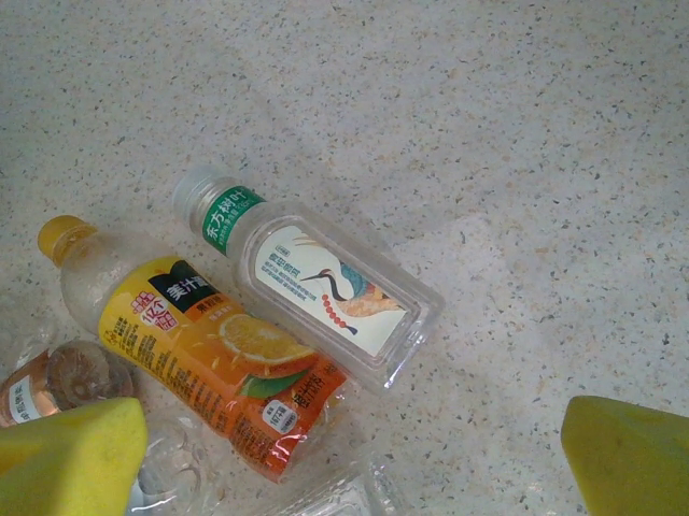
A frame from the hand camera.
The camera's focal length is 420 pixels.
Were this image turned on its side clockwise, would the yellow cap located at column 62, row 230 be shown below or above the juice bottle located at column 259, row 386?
above
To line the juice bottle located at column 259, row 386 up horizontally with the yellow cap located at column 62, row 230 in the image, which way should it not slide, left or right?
right
